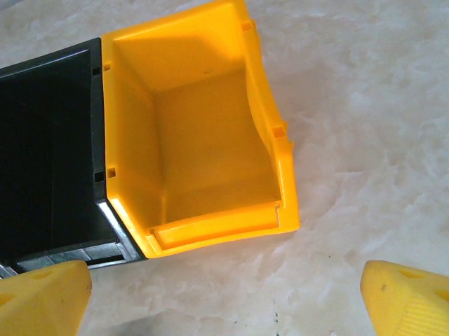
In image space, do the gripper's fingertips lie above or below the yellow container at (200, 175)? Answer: Below
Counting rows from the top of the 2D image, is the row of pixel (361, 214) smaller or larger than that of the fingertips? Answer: Smaller
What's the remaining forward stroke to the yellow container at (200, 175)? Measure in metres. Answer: Approximately 0.158 metres
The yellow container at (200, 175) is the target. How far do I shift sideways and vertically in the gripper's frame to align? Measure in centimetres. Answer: Left by 2.2 centimetres; down by 4.2 centimetres
